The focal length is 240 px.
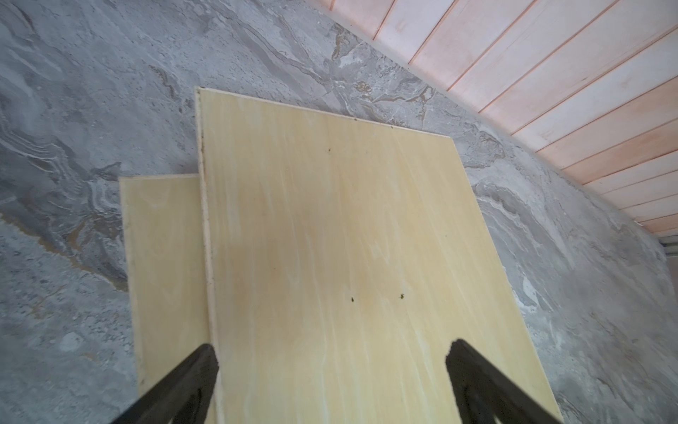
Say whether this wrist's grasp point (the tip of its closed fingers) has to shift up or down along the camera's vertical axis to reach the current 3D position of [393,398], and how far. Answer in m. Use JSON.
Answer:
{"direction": "down", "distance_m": 0.068}

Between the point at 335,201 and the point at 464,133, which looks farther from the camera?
the point at 464,133

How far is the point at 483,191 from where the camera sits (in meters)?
0.32

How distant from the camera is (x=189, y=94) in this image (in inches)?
8.32

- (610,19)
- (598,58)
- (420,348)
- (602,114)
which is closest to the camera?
(420,348)

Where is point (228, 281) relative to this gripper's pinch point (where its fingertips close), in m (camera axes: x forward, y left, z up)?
(0.044, 0.061, 0.015)

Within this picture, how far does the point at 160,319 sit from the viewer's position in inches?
4.87

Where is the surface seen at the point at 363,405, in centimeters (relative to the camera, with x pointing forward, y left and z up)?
(15.3, -2.0, -11.4)

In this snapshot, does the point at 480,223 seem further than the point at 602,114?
No

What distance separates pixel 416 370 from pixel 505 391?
0.436 feet

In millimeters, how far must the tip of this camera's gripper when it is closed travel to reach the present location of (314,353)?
60

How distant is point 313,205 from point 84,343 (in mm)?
166

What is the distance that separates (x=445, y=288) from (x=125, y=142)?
29.3 centimetres

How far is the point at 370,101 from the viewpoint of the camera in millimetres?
289

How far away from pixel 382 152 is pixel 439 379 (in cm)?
19.3

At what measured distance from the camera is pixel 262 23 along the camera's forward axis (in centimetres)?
26.2

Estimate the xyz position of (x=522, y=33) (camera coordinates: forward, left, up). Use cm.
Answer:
(29.3, -23.4, 21.2)

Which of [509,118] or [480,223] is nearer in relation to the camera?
[480,223]

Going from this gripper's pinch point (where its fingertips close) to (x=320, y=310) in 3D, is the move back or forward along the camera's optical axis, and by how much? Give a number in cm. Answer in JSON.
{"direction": "forward", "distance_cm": 6.3}

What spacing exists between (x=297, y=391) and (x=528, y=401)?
113 millimetres

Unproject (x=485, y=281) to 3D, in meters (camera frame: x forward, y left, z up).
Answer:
(0.251, -0.161, -0.063)

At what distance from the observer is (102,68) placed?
19.1 centimetres

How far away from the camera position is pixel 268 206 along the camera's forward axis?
167 mm

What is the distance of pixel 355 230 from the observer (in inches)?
7.65

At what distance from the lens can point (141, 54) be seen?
20.5 centimetres

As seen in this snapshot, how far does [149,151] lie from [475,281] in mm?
318

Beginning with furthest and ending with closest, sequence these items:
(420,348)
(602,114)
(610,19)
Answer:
(602,114) → (610,19) → (420,348)
